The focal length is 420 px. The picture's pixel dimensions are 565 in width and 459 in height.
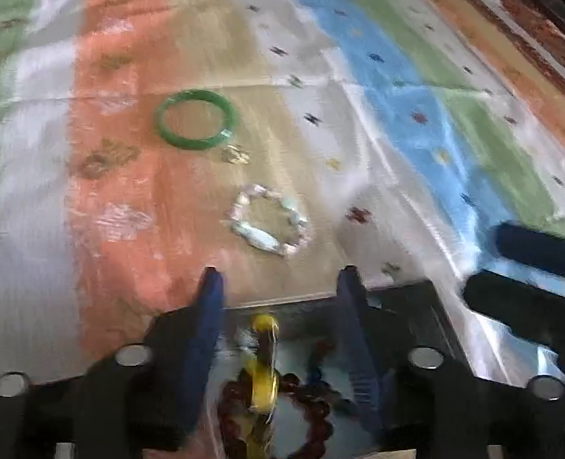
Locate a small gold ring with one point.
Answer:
[236, 155]

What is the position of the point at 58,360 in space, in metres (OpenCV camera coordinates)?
(-0.135, 0.084, 0.217)

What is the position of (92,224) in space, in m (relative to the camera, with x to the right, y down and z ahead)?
(-0.138, -0.001, 0.280)

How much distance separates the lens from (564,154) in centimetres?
51.8

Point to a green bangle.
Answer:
(197, 118)

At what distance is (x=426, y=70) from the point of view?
0.532 meters

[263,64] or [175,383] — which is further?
[263,64]

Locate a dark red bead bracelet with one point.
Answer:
(316, 428)

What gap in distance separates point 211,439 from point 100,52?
38.8 cm

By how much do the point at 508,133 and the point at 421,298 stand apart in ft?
1.286

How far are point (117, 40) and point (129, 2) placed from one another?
0.316 ft

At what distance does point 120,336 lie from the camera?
9.52 inches

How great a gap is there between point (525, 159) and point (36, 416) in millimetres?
567

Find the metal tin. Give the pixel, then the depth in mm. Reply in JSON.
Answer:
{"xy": [415, 308], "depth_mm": 231}

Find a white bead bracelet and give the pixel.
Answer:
(270, 226)

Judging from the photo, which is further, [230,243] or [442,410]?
[230,243]

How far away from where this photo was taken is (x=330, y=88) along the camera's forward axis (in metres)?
0.439

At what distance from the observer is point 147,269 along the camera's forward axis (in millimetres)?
275

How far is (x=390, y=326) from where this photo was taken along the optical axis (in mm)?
97

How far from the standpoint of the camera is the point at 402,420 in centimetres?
7.1

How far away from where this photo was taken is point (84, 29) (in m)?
0.405

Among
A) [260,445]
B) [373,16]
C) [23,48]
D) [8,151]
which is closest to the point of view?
[260,445]
